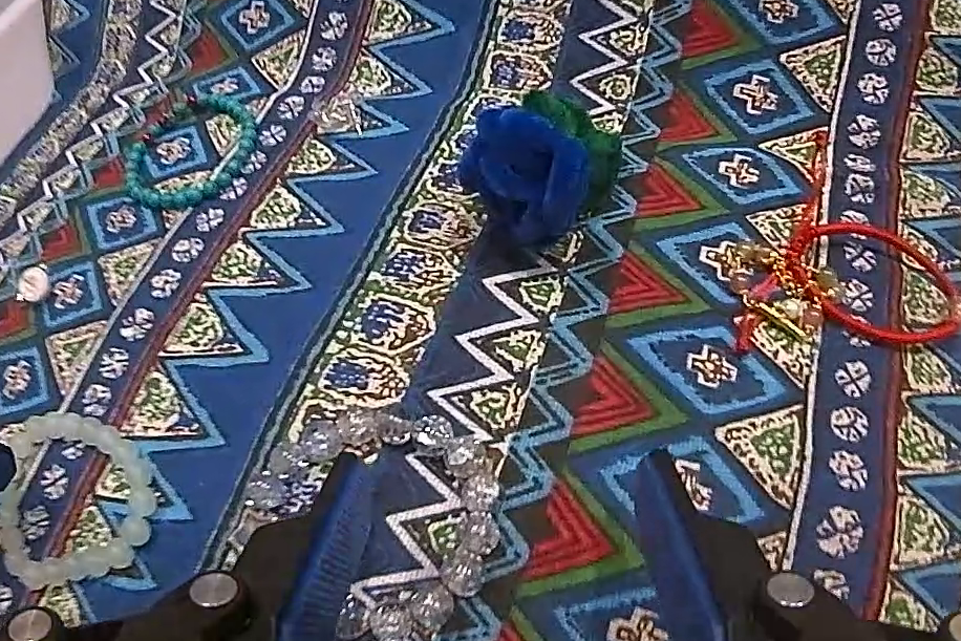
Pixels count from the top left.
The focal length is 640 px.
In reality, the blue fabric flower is 3.4cm wide.
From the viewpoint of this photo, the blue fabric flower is 15.7cm away.
